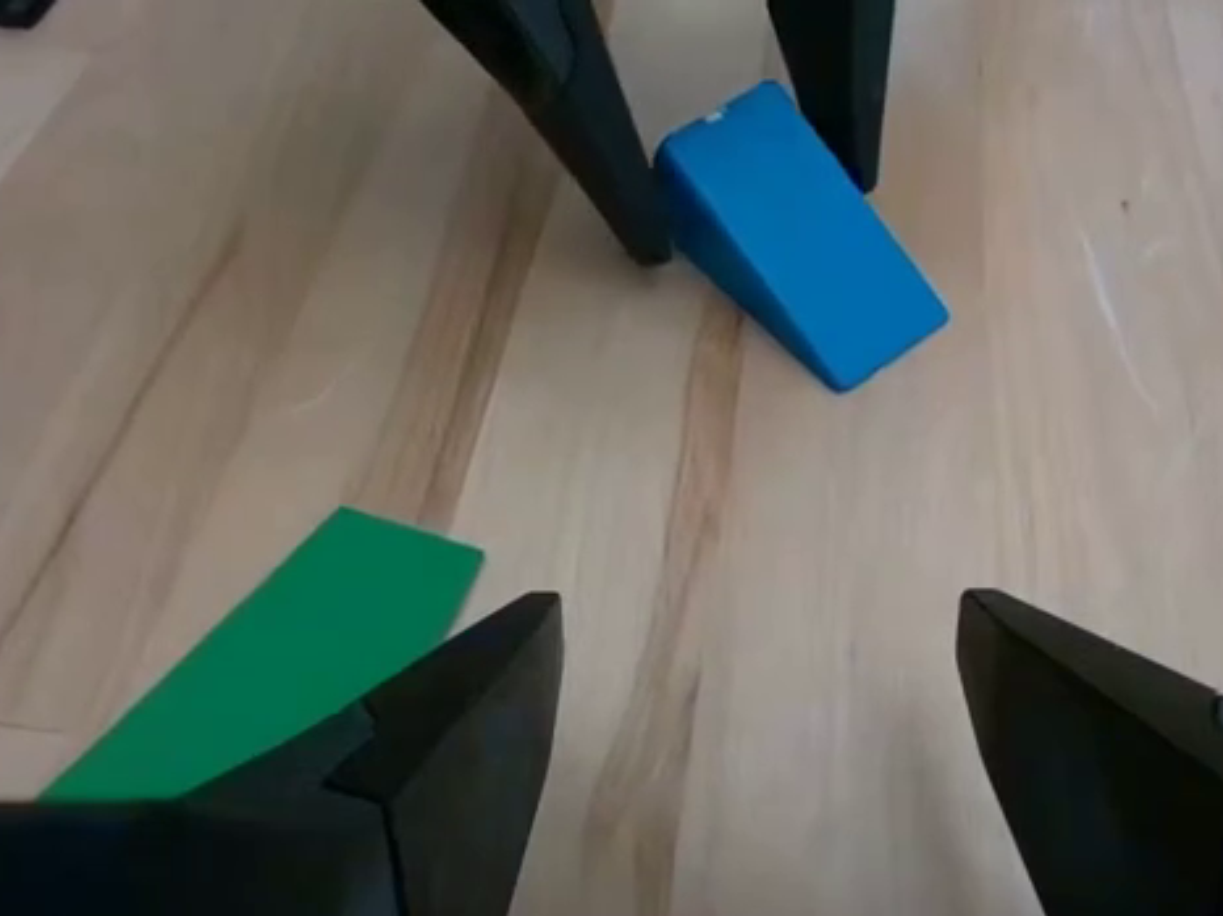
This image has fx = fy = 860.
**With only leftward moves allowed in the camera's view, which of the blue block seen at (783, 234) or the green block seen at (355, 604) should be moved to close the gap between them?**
The blue block

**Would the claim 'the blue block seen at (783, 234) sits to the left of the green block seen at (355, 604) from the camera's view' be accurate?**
No

